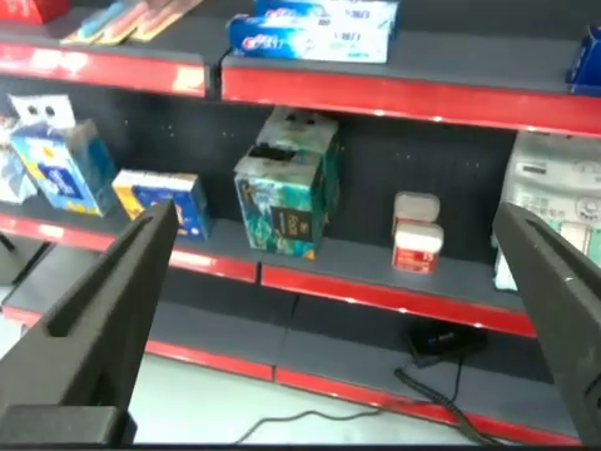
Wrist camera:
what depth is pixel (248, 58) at 20.1 inches
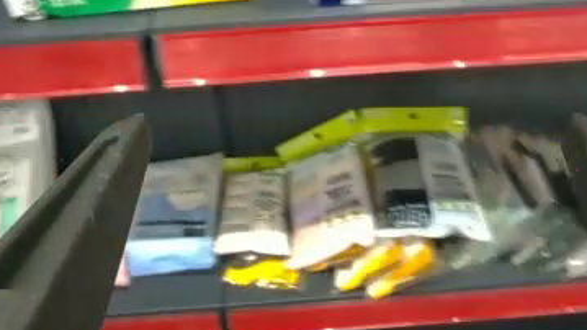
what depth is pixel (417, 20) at 16.1 inches
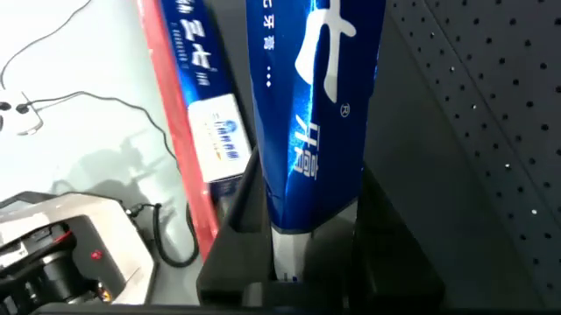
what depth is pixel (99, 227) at 34.8 inches
